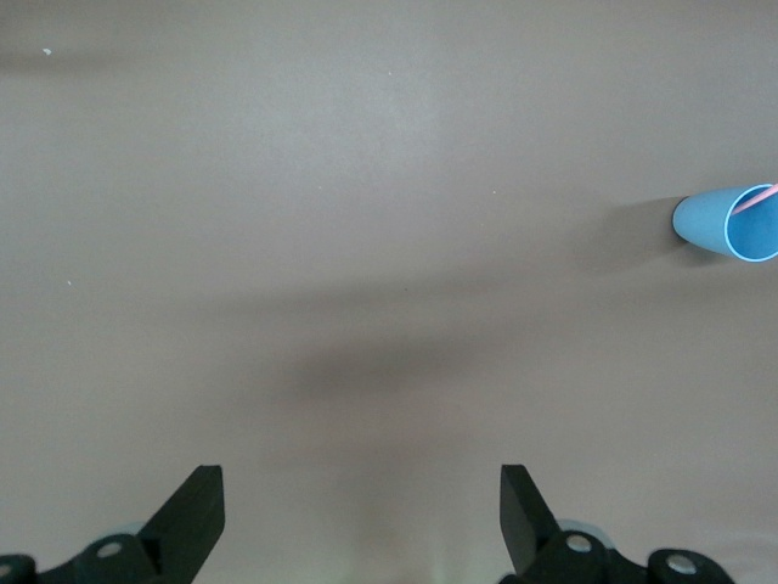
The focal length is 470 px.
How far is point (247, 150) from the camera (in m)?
0.515
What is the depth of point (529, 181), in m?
0.544
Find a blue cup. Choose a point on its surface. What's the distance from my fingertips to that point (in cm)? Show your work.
Where the fingertips would meet: at (363, 475), depth: about 16.4 cm
Blue cup: at (720, 225), depth: about 48.7 cm
Ahead = object depth - fingertip depth = 48.7 - 16.4 = 32.3 cm
Right of the fingertips: about 35.2 cm
Down from the fingertips: about -13.7 cm
Total distance = sqrt(ahead^2 + right^2 + down^2) = sqrt(32.3^2 + 35.2^2 + (-13.7)^2) = 49.7 cm
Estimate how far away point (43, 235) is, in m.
0.524
